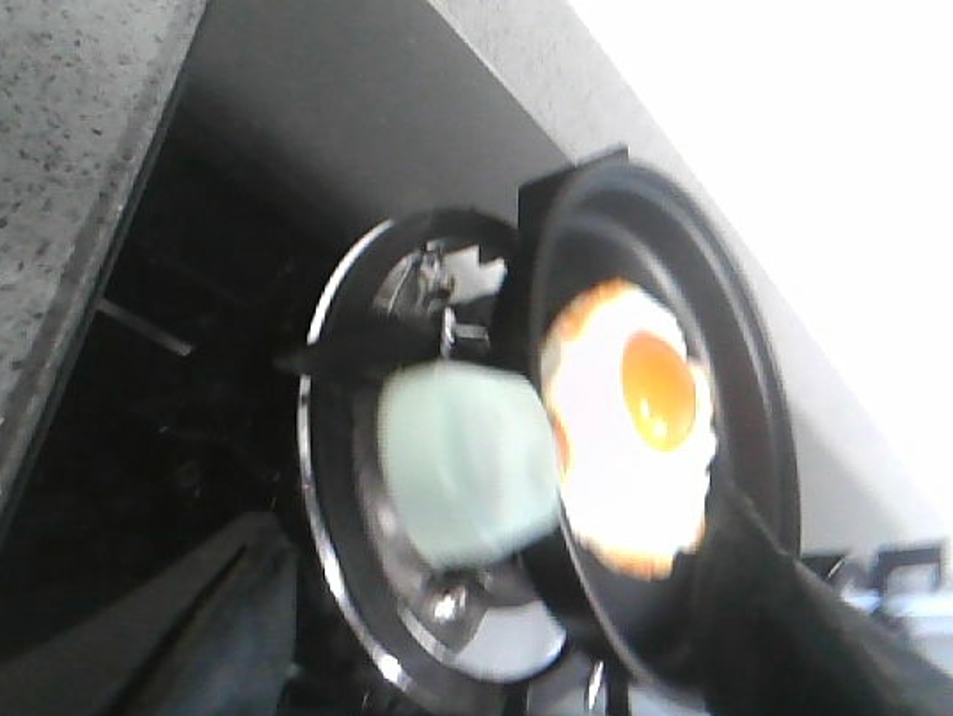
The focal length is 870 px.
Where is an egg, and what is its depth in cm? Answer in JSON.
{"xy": [627, 398], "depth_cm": 27.8}
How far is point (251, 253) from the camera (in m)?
0.258
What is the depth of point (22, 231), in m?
0.207
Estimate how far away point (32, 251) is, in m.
0.208
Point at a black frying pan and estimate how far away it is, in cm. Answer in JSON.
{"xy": [602, 221], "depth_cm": 28.7}
